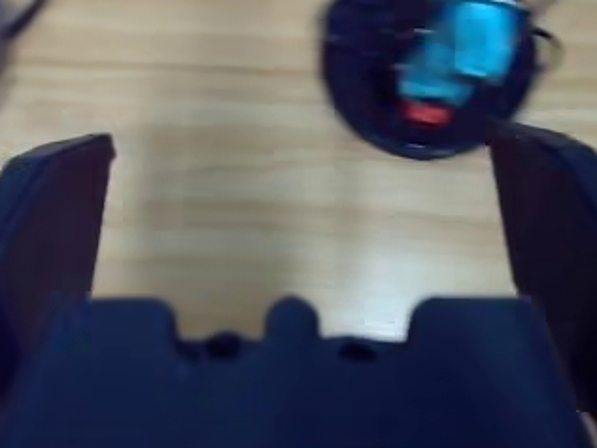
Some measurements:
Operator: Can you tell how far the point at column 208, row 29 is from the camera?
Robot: Roughly 28.7 centimetres.
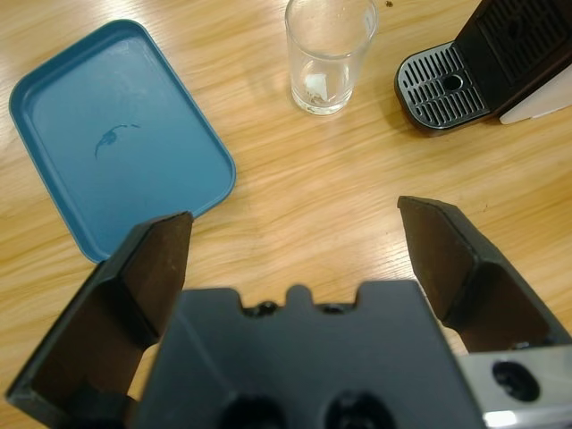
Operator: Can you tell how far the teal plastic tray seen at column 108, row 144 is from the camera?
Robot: Roughly 27.5 centimetres.
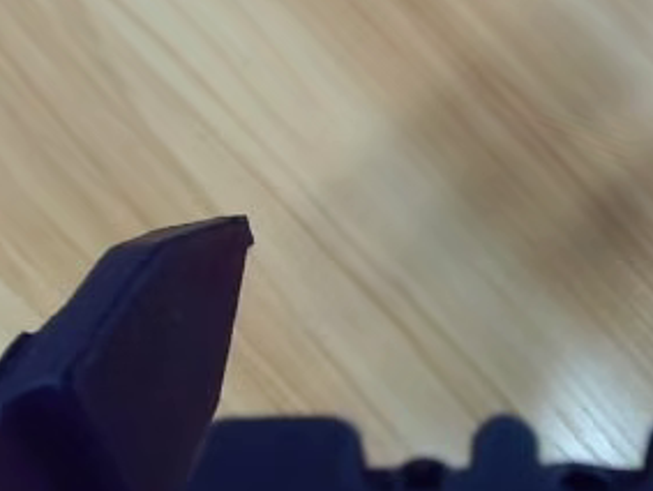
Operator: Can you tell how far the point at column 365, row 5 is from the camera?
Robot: Roughly 26.5 centimetres.
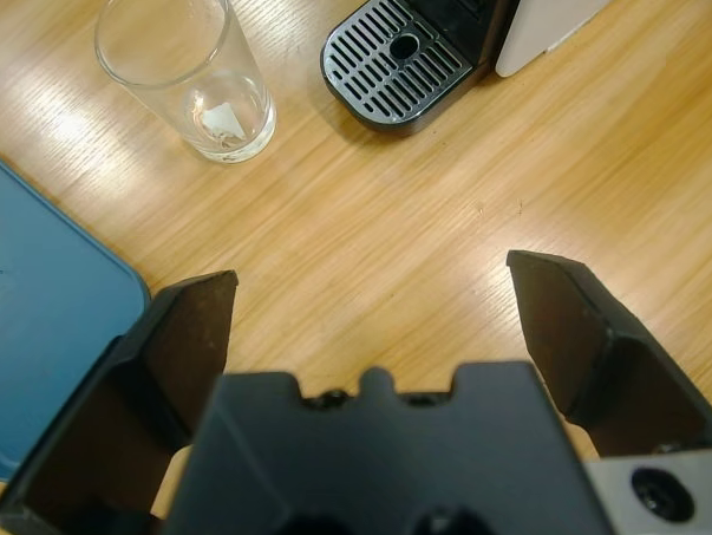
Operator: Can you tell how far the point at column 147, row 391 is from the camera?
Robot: Roughly 7.7 centimetres.
